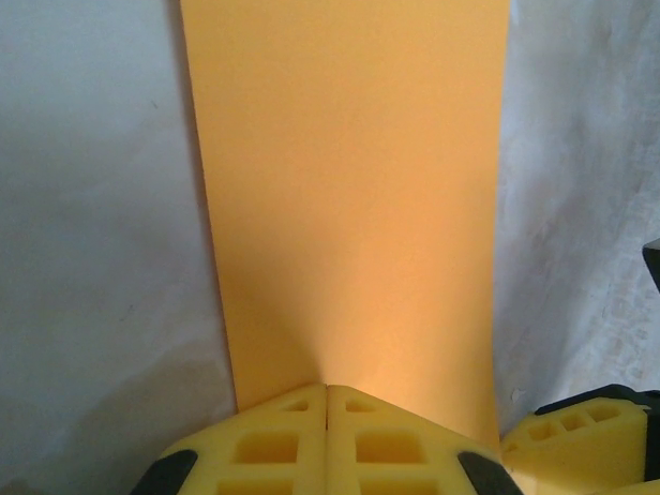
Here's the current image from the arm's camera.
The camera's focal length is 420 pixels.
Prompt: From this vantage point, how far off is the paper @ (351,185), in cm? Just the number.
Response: 9.0

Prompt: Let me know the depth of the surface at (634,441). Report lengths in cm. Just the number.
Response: 15.4

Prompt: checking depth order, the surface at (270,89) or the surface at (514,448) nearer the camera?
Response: surface at (270,89)

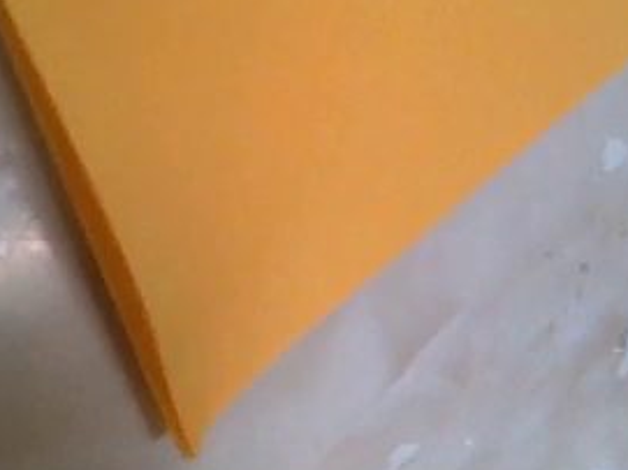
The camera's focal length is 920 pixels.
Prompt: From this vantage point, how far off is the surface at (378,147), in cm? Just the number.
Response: 9.9

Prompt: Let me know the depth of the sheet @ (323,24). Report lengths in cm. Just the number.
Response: 8.8

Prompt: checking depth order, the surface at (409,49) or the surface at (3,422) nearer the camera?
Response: surface at (3,422)

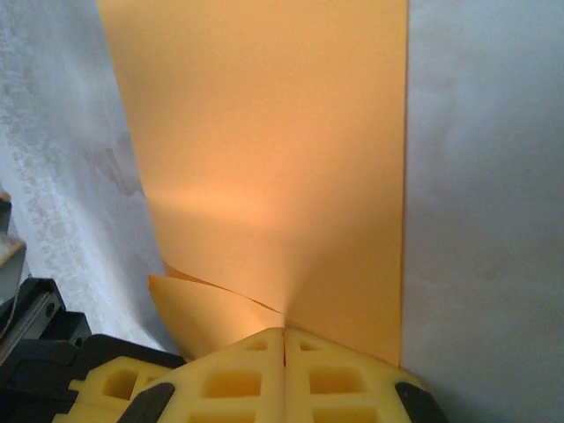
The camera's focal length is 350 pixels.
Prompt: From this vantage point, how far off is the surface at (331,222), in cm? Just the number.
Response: 7.0

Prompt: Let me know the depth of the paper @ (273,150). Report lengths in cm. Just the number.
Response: 7.6

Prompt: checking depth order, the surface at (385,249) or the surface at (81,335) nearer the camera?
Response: surface at (385,249)

